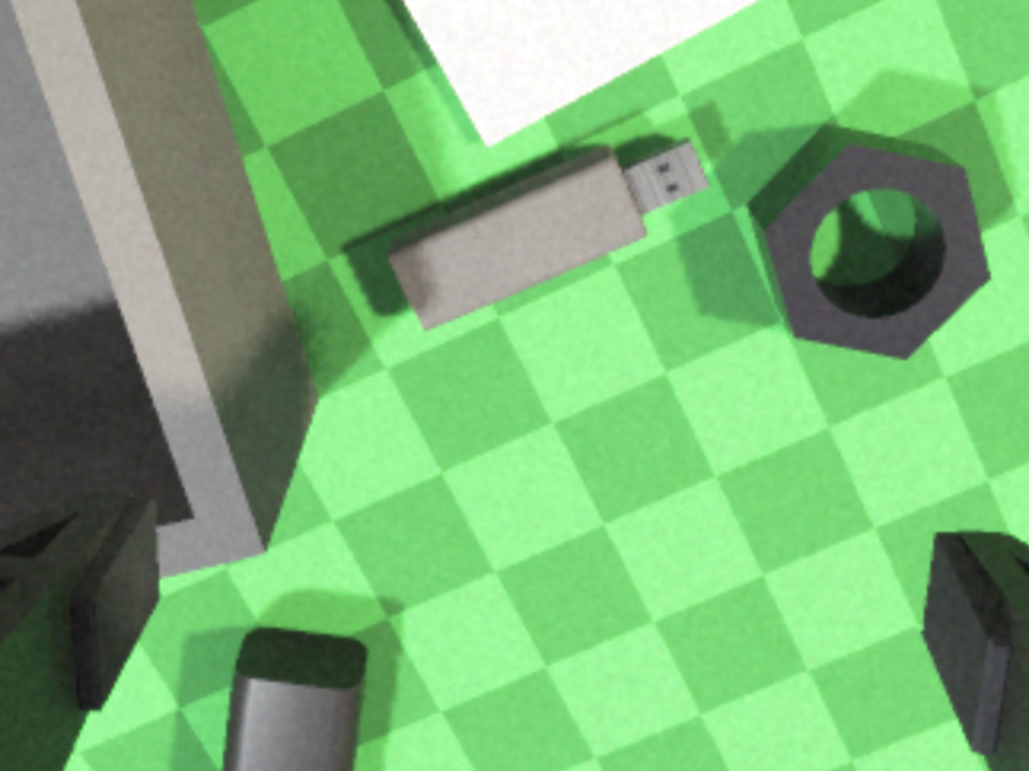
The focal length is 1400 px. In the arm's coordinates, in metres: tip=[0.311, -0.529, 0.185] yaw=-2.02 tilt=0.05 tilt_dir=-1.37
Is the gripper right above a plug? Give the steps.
Plug: at (536, 230)
Where the gripper would land: (529, 287)
Gap right in the picture ≈ 0.001 m
Gap up in the picture ≈ 0.009 m
Picture right, in the arm's axes = (cos(yaw), sin(yaw)) = (cos(-2.02), sin(-2.02)) = (-0.434, -0.901)
Picture up, in the arm's axes = (-sin(yaw), cos(yaw)) = (0.901, -0.434)
Move = gap right · picture right + gap up · picture up = 0.001 · (-0.434, -0.901) + 0.009 · (0.901, -0.434) = (0.008, -0.005) m
Target = tip + move = (0.311, -0.529) + (0.008, -0.005) = (0.319, -0.534) m
Length of the move = √(0.008² + (-0.005)²) = 0.009 m
Lined up (within 0.02 m)? 0.009 < 0.02, so yes
